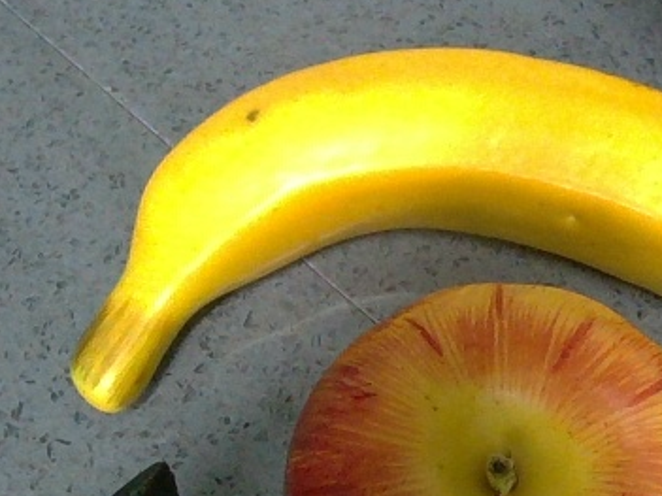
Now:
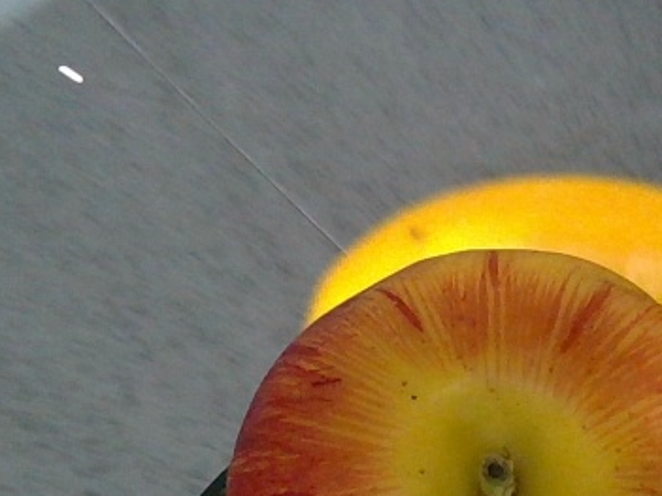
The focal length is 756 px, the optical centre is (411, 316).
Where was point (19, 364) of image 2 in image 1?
out of view
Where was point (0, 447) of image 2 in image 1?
out of view
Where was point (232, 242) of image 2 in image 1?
[55, 153]
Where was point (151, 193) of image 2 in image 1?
out of view
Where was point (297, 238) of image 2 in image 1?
[131, 146]
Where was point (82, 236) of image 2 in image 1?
out of view
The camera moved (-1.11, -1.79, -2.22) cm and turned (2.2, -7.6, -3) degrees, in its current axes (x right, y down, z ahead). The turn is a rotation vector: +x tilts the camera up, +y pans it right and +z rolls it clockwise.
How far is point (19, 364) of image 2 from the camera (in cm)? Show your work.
Match in image 1: out of view, so can't triangulate
Depth ≈ 23.5 cm
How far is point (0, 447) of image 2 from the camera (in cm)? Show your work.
Match in image 1: out of view, so can't triangulate
Depth ≈ 22.1 cm
